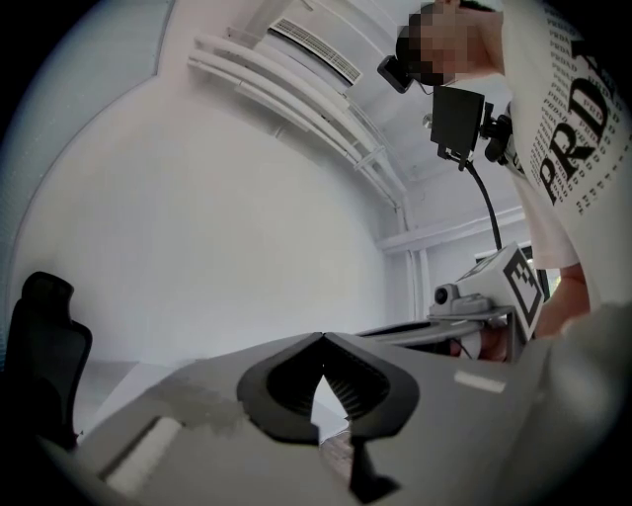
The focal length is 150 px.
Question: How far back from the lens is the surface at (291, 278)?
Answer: approximately 1.20 metres

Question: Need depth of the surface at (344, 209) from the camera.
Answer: approximately 1.88 metres

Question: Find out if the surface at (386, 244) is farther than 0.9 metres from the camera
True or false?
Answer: true

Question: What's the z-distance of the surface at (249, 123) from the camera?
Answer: approximately 1.18 metres

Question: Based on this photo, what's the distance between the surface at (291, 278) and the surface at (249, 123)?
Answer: approximately 1.65 metres

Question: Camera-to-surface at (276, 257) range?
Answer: approximately 1.15 metres

